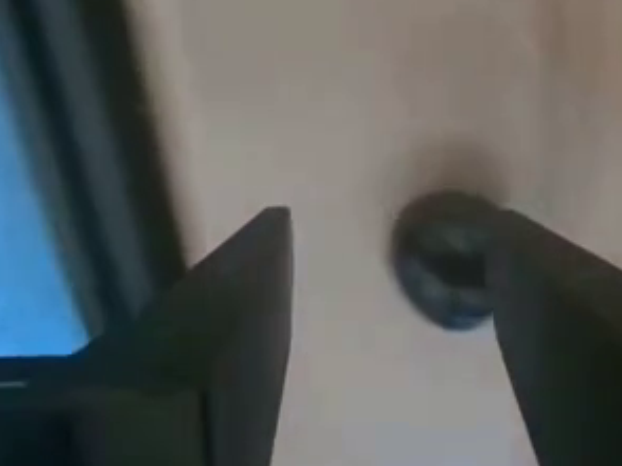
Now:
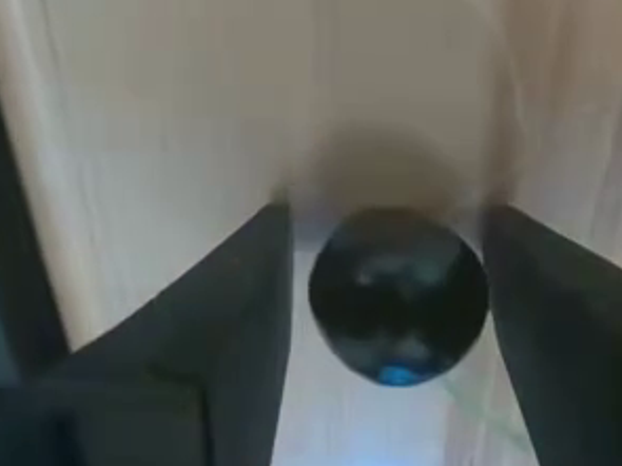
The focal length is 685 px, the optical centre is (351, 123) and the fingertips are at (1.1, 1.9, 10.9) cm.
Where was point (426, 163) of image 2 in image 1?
[490, 161]
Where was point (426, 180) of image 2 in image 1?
[491, 174]
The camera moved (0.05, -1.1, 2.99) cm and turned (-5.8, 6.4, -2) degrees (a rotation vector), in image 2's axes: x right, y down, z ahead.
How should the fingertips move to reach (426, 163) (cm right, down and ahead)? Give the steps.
Match in image 1: (490, 161)
Lens distortion: small
With the camera's turn undone = (490, 161) rotated by (5.8, -6.4, 2) degrees = (411, 95)
Shift in y = 95 - 163 = -68 px
Pixels from centre = 95 - 123 = -28 px
Depth = (focal length * move down - pixels from centre * move ahead) / shift = (685 * (-1.1) - (-28) * 2.99) / (-68) = (-753.5 - (-83.72)) / (-68) = -669.78 / (-68) = 9.8 cm
Right of the camera = (x - centre x) * depth / focal length = (426 - 351) * 9.8 / 685 = 1.1 cm
Down from the camera = (y - centre y) * depth / focal length = (163 - 123) * 9.8 / 685 = 0.6 cm
Offset = (right, down, depth) - fingertips = (1.1, 0.6, 9.8) - (1.1, 1.9, 10.9) = (0.0, -1.3, -1.1) cm
Between the fingers? maybe
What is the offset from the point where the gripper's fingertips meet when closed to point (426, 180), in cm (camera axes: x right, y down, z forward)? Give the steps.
Match in image 1: (491, 174)
Lens distortion: small
With the camera's turn undone = (491, 174) rotated by (5.8, -6.4, 2) degrees = (412, 108)
Shift in y = 108 - 180 = -72 px
Pixels from centre = 108 - 123 = -15 px
Depth = (focal length * move down - pixels from centre * move ahead) / shift = (685 * (-1.1) - (-15) * 2.99) / (-72) = (-753.5 - (-44.85)) / (-72) = -708.65 / (-72) = 9.8 cm
Right of the camera = (x - centre x) * depth / focal length = (426 - 351) * 9.8 / 685 = 1.1 cm
Down from the camera = (y - centre y) * depth / focal length = (180 - 123) * 9.8 / 685 = 0.8 cm
Offset = (right, down, depth) - fingertips = (1.1, 0.8, 9.8) - (1.1, 1.9, 10.9) = (0.0, -1.1, -1.1) cm
Between the fingers? maybe
